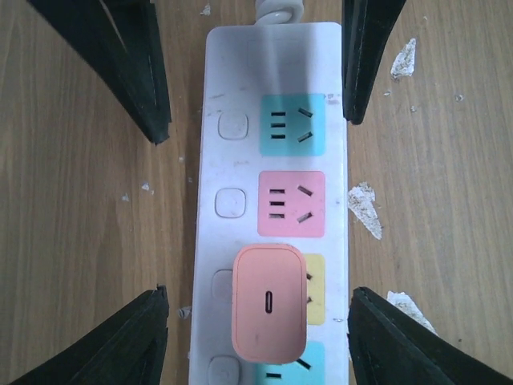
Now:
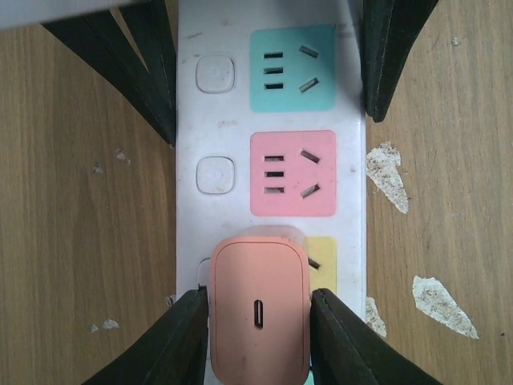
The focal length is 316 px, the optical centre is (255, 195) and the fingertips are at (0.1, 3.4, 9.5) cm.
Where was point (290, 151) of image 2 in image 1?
[290, 186]
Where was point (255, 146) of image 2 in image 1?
[262, 181]
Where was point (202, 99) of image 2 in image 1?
[222, 144]
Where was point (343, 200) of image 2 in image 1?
[330, 225]
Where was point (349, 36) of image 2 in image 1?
[335, 103]
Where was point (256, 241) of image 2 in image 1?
[268, 247]
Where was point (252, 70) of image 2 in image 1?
[262, 124]
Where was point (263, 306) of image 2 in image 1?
[272, 296]
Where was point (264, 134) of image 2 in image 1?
[270, 172]
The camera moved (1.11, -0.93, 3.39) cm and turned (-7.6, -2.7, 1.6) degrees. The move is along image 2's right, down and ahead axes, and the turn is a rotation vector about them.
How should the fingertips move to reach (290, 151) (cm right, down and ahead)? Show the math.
In image 1: (290, 186)
Lens distortion: small
Without the rotation = (290, 186) rotated by (7.6, 2.7, -1.6) degrees = (305, 142)
Parallax in x = 305 - 290 = 15 px
Pixels from centre = 305 - 255 = 50 px
Depth = (focal length * move right - pixels from centre * move ahead) / parallax = (316 * 1.11 - 50 * 3.39) / 15 = (350.76 - 169.5) / 15 = 181.26 / 15 = 12.1 cm
Right of the camera = (x - centre x) * depth / focal length = (290 - 255) * 12.1 / 316 = 1.3 cm
Down from the camera = (y - centre y) * depth / focal length = (151 - 195) * 12.1 / 316 = -1.7 cm
Offset = (right, down, depth) - fingertips = (1.3, -1.7, 12.1) - (0.1, 3.4, 9.5) = (1.2, -5.1, 2.6) cm
Would closing now pinch that exact spot? no
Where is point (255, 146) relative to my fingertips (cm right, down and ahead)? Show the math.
In image 1: (262, 181)
Lens distortion: small
Without the rotation = (262, 181) rotated by (7.6, 2.7, -1.6) degrees = (276, 138)
Parallax in x = 276 - 255 = 21 px
Pixels from centre = 276 - 255 = 21 px
Depth = (focal length * move right - pixels from centre * move ahead) / parallax = (316 * 1.11 - 21 * 3.39) / 21 = (350.76 - 71.19) / 21 = 279.57 / 21 = 13.3 cm
Right of the camera = (x - centre x) * depth / focal length = (255 - 255) * 13.3 / 316 = 0.0 cm
Down from the camera = (y - centre y) * depth / focal length = (146 - 195) * 13.3 / 316 = -2.1 cm
Offset = (right, down, depth) - fingertips = (0.0, -2.1, 13.3) - (0.1, 3.4, 9.5) = (-0.1, -5.5, 3.8) cm
Would closing now pinch that exact spot? no
